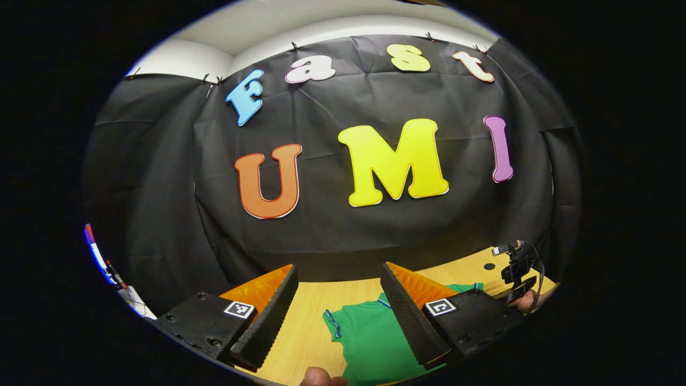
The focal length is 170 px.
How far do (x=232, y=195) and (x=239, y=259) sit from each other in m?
0.35

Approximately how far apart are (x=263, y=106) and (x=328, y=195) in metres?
0.64

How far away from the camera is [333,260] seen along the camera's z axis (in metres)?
0.61

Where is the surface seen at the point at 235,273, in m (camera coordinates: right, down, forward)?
(-0.555, 0.451, 0.679)

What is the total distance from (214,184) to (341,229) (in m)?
0.65

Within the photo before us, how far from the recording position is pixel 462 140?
0.52 m

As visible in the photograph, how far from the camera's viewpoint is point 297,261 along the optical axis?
63.2 centimetres

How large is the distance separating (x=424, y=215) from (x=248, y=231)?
0.71m

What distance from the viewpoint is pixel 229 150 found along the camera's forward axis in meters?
0.72

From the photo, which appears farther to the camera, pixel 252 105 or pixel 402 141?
pixel 252 105

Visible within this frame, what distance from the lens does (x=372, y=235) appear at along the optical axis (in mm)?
589

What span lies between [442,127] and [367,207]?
0.47 metres

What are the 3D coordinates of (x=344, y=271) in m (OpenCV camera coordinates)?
(0.012, 0.335, 0.621)

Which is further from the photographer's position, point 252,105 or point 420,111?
point 252,105

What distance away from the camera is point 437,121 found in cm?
54.2

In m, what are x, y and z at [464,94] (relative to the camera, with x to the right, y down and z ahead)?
(0.576, -0.545, 0.507)

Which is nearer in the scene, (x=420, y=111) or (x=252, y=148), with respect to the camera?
(x=420, y=111)

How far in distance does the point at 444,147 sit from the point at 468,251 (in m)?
0.51

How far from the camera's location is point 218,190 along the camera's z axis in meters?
0.67

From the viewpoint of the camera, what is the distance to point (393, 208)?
57.8 centimetres

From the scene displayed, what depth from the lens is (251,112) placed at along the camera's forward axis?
0.73 metres
